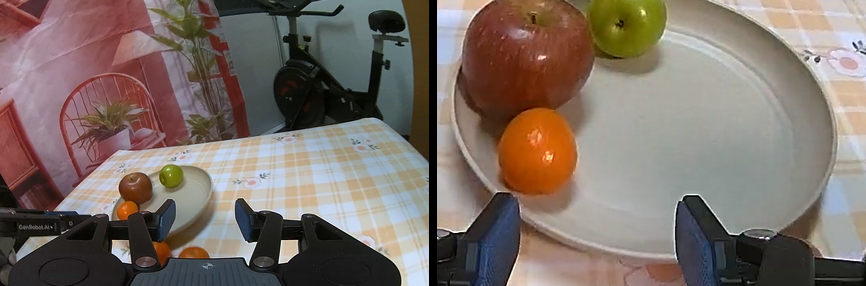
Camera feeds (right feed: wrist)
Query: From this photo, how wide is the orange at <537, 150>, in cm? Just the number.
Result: 3.5
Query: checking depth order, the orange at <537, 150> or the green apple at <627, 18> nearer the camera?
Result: orange
